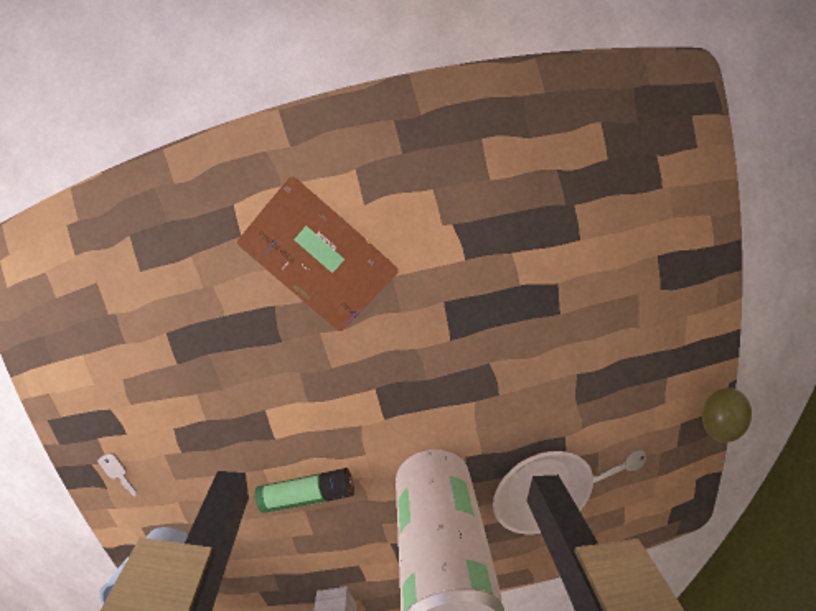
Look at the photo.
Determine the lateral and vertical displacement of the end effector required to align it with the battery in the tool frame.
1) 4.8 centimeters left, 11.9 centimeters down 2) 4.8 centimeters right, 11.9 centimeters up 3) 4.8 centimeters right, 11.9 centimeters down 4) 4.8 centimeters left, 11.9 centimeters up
1)
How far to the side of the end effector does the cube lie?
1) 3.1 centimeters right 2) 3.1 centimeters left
2)
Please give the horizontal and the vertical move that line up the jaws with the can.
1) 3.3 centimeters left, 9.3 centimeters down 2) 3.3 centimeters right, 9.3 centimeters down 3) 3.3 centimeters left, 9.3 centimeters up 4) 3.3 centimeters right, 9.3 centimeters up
2)
